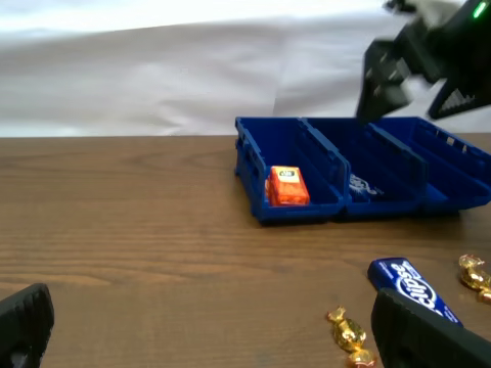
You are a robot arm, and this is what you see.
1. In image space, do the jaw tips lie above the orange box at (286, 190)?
No
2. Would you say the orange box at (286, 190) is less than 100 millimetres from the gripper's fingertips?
No
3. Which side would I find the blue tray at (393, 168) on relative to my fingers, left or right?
right
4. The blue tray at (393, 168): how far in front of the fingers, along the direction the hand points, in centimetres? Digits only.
33.7
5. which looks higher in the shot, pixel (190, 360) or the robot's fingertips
The robot's fingertips
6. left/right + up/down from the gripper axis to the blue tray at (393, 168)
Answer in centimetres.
right 22.2; down 9.8
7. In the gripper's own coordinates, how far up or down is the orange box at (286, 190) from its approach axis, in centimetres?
down 10.6
